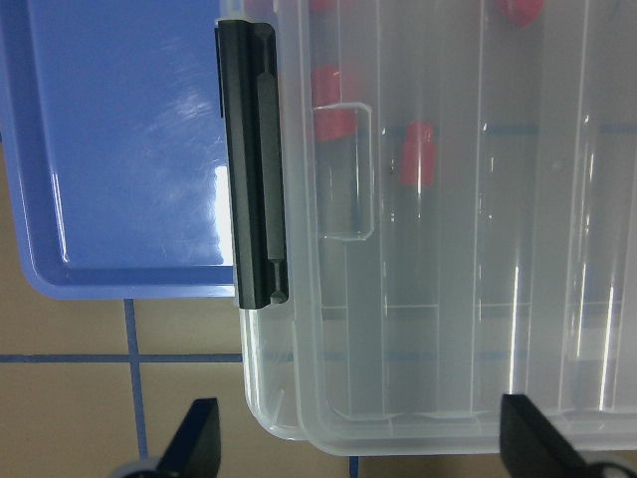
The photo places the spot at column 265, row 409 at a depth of 31.7 centimeters.
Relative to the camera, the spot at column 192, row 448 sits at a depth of 11.7 centimeters.
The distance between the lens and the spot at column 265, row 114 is 28.1 centimeters.
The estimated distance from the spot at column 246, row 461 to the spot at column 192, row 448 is 46.1 centimeters.
